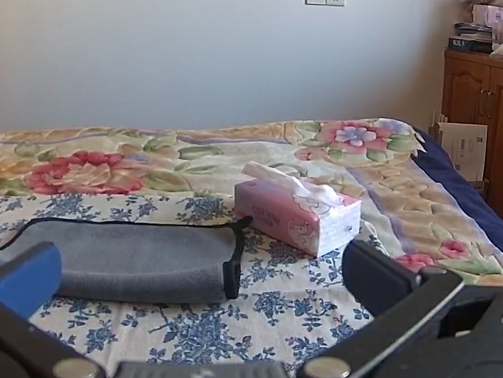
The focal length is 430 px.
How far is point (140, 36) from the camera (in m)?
1.81
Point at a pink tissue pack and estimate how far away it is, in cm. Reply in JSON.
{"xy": [318, 228], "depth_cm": 49.0}
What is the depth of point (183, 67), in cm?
183.8
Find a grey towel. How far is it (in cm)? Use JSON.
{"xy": [113, 261], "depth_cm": 48.3}
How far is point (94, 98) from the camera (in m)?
1.90
